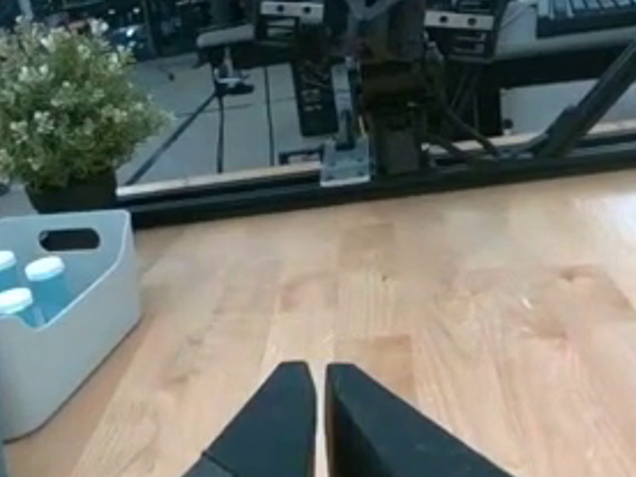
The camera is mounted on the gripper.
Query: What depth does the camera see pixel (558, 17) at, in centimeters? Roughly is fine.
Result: Around 109 cm
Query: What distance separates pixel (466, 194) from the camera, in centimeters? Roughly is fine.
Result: Around 73 cm
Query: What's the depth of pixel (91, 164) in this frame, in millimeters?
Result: Around 654 mm
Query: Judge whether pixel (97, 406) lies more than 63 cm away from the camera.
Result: No
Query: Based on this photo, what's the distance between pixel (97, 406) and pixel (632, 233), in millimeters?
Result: Around 412 mm
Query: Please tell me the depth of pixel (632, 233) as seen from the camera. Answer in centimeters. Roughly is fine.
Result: Around 59 cm
